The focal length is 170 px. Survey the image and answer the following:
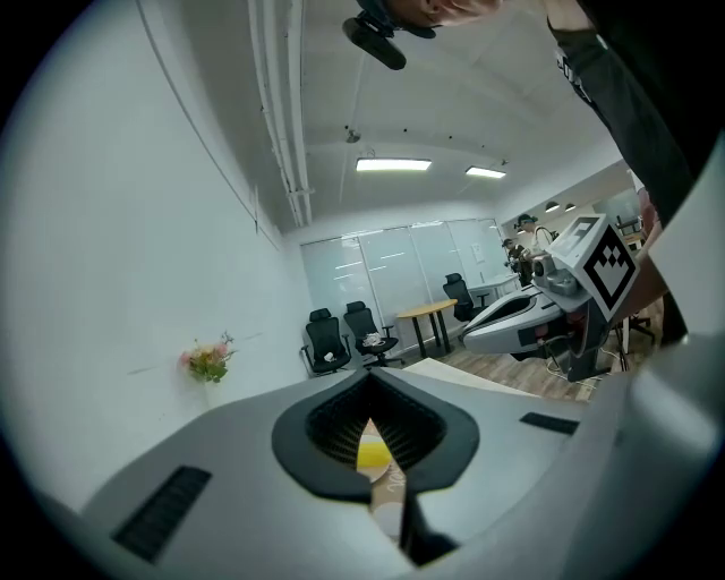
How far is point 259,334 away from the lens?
1.066 m

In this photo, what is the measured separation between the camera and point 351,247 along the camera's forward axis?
9.750 feet

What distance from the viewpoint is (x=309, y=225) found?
2.839 m

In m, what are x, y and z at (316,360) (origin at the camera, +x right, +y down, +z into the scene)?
(-0.682, 1.071, 2.273)

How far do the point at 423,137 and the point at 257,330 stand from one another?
12.197 feet

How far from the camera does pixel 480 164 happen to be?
2.913m

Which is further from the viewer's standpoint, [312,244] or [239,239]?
[312,244]

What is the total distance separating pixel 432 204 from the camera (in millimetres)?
3469

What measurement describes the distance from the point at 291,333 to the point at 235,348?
1.247 m

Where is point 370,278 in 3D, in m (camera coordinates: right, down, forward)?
(0.117, -0.142, 2.964)

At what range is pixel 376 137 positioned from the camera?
217.3 centimetres

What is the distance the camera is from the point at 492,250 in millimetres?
3701

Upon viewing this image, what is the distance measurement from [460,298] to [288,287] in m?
2.681

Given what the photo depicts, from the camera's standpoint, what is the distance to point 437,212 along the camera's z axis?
136.90 inches

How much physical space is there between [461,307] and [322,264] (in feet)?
7.725

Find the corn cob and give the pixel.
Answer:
(372, 457)

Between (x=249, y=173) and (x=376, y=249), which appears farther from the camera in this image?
(x=376, y=249)

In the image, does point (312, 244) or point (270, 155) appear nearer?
point (270, 155)
